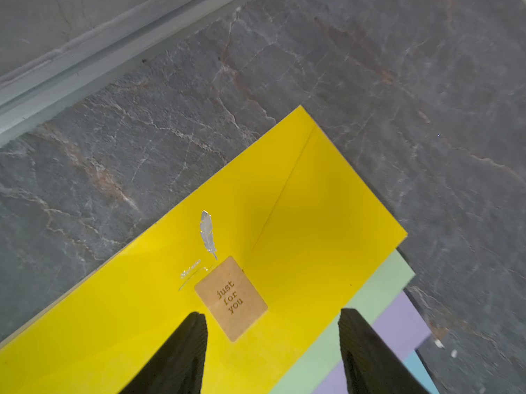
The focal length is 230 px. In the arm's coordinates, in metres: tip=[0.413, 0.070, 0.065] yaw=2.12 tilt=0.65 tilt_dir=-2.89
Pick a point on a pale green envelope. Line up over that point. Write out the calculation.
Pale green envelope: pixel (393, 275)
Where the gripper would land: (255, 296)
Offset right in the image ≈ 0.094 m
Offset up in the image ≈ 0.008 m
Image right, in the arm's axes = (cos(yaw), sin(yaw)) = (cos(2.12), sin(2.12)) = (-0.522, 0.853)
Image up, in the arm's axes = (-sin(yaw), cos(yaw)) = (-0.853, -0.522)
Move = offset right × image right + offset up × image up = 0.094 × (-0.522, 0.853) + 0.008 × (-0.853, -0.522) = (-0.056, 0.076) m
Goal = tip + move = (0.413, 0.070) + (-0.056, 0.076) = (0.357, 0.146) m
Distance to move = √((-0.056)² + 0.076²) = 0.094 m
Already lined up (within 0.02 m)? 0.094 ≥ 0.02, so no
